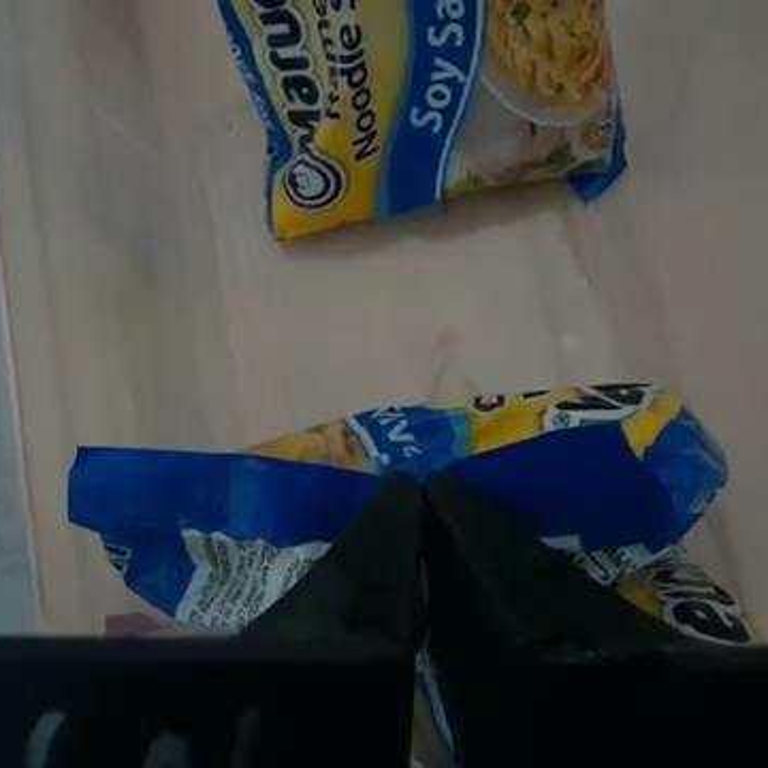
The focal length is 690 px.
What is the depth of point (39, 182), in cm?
24.0
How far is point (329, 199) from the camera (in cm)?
21.0
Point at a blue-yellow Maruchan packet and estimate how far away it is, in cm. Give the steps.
Pixel: (432, 99)
Edge pixels: (262, 118), (613, 71)
Apparent span = √((613 − 262)² + (118 − 71)²) = 354 px
True span ≈ 9.6 cm
Depth = focal length × true span / apparent span = 690 × 9.6 / 354 = 18.7 cm
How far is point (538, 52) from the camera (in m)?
0.176
